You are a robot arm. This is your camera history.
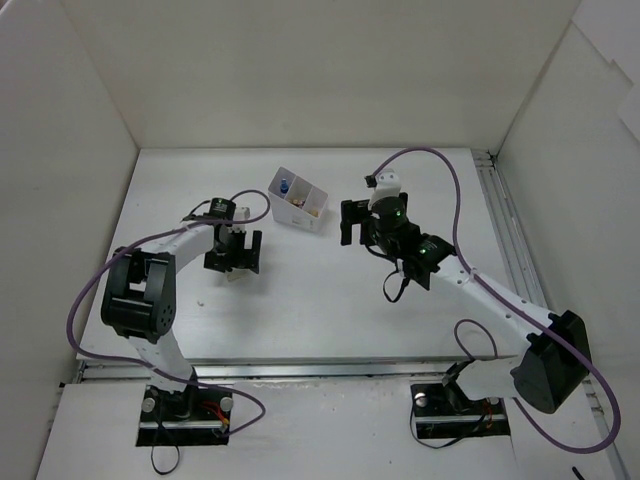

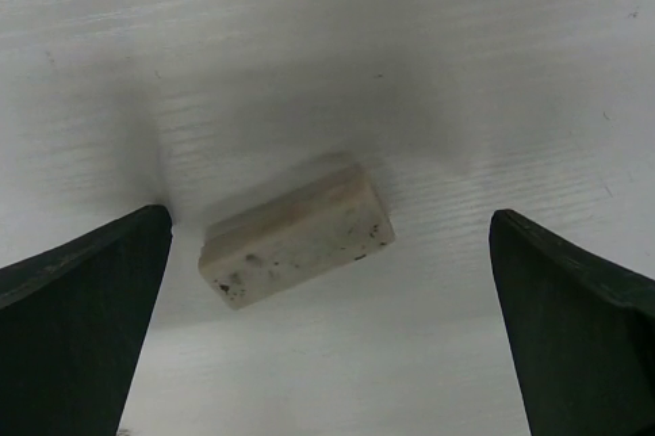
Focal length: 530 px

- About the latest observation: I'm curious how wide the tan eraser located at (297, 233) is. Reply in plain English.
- The tan eraser located at (297, 233): about 0.025 m.
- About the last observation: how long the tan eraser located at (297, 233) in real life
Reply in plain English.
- It measures roughly 0.054 m.
